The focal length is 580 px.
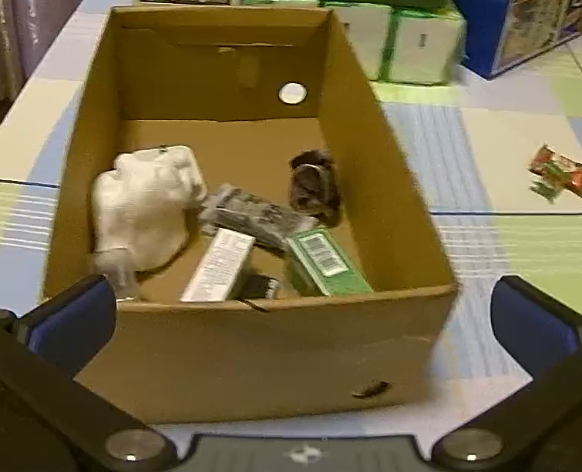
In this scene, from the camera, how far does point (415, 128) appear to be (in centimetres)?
60.5

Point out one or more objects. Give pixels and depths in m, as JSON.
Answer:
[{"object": "open cardboard box", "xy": [243, 346], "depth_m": 0.294}, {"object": "green carton", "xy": [326, 265], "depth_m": 0.390}]

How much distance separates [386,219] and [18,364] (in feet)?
1.107

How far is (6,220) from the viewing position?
462 millimetres

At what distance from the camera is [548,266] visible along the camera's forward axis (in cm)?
48.2

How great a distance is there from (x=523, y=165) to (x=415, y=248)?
0.302 metres

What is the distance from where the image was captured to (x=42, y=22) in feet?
5.229

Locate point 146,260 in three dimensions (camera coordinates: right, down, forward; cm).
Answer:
(-10.7, 2.0, 42.2)

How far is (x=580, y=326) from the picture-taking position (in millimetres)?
96

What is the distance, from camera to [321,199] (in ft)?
1.563

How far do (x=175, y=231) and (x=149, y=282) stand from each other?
0.045 m

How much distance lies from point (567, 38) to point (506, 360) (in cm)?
60.3

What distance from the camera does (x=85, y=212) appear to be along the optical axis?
381 millimetres

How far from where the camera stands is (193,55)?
522 mm

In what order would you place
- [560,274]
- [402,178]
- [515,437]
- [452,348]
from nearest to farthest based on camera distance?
1. [515,437]
2. [402,178]
3. [452,348]
4. [560,274]

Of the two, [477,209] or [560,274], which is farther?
[477,209]

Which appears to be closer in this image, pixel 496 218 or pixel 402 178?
pixel 402 178

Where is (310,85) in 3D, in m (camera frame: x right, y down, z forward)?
(0.019, -0.151, 0.565)
